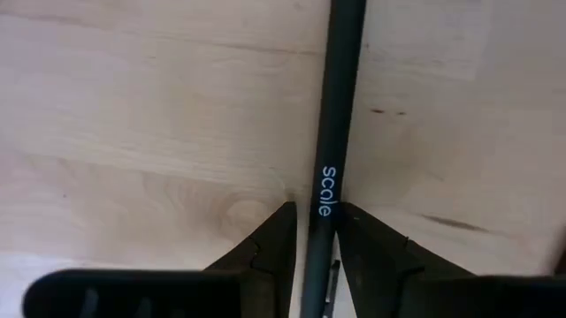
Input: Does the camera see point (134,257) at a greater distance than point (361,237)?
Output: Yes
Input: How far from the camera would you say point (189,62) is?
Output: 3.5 inches
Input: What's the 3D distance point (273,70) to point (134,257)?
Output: 3.7 inches
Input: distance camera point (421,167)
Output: 3.8 inches
